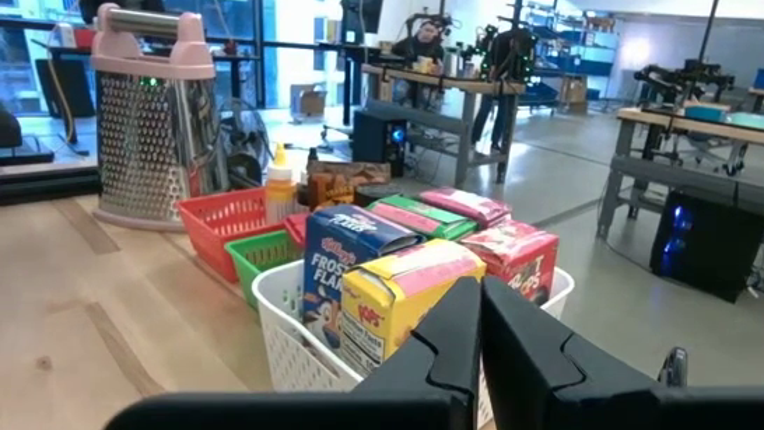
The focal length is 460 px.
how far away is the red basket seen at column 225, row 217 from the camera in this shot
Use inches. Its depth is about 19.8 in.
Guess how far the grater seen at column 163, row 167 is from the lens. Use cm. It's 53.2 cm away.
